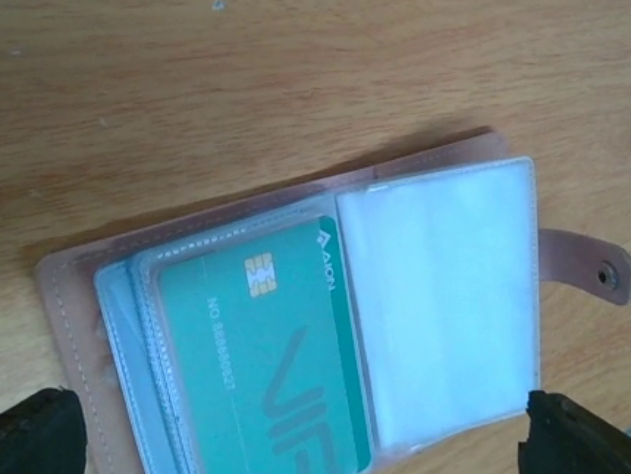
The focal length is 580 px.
Between the spot at (192, 433) and the spot at (438, 251), what's closest to the camera?
spot at (192, 433)
The spot at (383, 245) and the spot at (63, 25): which is further from the camera?
spot at (383, 245)
What's the distance to the spot at (366, 40) from the camera position (cm)?
17.5
How far from the camera would you say the spot at (462, 267) is (cm)?
18.6
Find the depth of the spot at (589, 275). I need it in cm.
20.3
In the actual world, the spot at (366, 40) is how far from the spot at (462, 267) (cm)?
7.8
